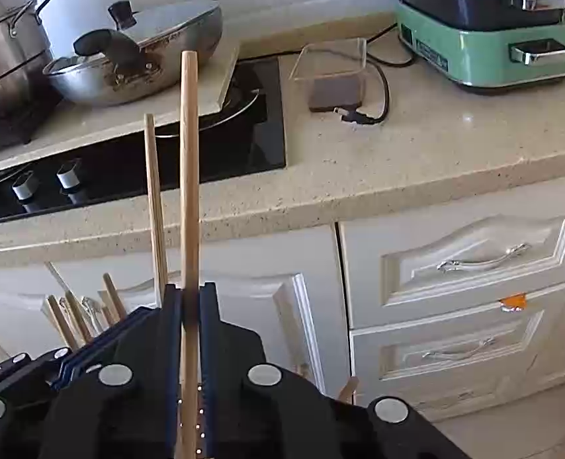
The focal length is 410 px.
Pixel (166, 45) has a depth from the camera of 49.4 cm.
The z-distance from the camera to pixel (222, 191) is 48.2 cm.
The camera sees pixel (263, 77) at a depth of 73.6 cm.
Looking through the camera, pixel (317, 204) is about 43.3 cm away.
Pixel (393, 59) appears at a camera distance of 68.2 cm.
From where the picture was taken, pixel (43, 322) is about 62.3 cm away.
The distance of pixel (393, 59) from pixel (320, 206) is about 40.9 cm.
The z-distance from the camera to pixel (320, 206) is 43.5 cm.
